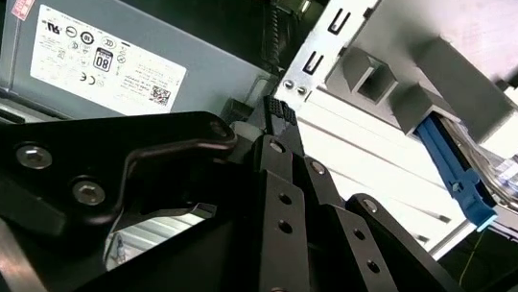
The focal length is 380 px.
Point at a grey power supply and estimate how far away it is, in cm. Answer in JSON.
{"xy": [120, 28], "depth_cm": 19.0}
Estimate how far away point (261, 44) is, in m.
0.229
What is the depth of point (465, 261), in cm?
163.1
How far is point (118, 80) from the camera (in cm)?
20.6
